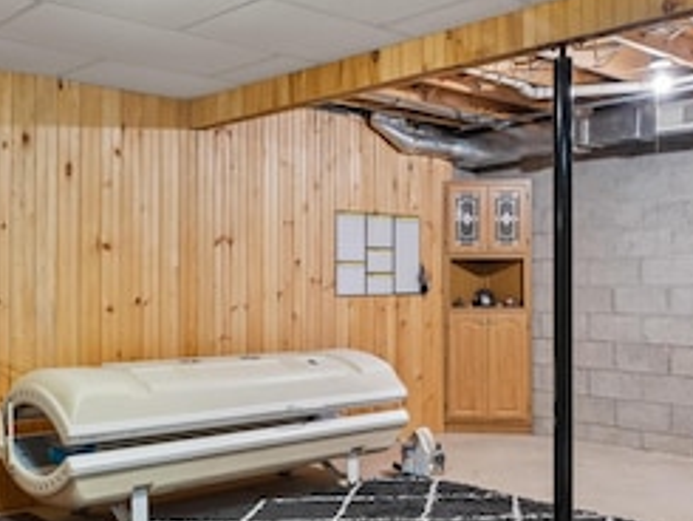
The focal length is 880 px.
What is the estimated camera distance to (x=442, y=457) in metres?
5.57

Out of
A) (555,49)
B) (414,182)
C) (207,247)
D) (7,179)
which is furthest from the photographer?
(414,182)

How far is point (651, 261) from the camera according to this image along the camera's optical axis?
6.59m

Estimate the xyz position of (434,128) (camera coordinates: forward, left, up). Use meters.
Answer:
(7.15, -0.68, 1.03)

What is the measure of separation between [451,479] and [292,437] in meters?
1.25

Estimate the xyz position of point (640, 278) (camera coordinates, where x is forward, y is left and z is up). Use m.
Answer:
(6.65, -2.15, -0.15)

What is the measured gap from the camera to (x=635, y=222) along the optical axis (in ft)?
22.0

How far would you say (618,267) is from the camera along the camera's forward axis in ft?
22.3

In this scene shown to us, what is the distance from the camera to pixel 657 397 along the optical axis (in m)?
6.51

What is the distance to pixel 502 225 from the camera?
7.26m

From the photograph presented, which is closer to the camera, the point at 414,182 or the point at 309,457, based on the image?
the point at 309,457

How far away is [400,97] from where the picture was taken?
611cm

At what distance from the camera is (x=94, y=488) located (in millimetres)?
3879

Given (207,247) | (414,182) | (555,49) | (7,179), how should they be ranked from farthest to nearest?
(414,182), (207,247), (7,179), (555,49)

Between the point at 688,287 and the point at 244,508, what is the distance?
3.62 m

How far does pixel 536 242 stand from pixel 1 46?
14.9 ft

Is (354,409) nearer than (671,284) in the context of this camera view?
Yes

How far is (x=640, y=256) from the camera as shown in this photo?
6654 millimetres

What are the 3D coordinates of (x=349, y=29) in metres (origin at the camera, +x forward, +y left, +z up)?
(4.09, 0.00, 1.05)

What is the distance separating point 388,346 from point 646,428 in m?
1.96

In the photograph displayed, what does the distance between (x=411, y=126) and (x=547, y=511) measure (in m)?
3.36

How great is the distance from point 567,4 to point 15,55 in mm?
2680

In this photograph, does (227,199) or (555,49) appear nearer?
(555,49)
